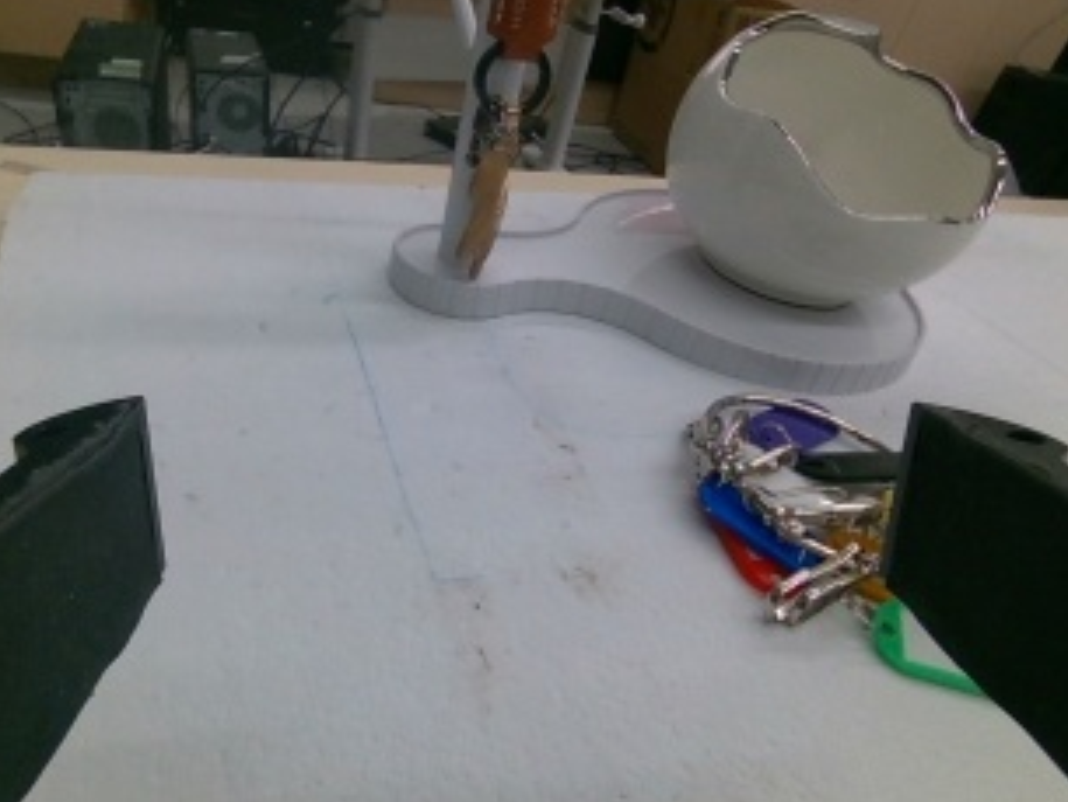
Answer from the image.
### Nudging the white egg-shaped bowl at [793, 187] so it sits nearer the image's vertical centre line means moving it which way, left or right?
left

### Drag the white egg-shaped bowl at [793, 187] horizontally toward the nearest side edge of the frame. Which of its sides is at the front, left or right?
right

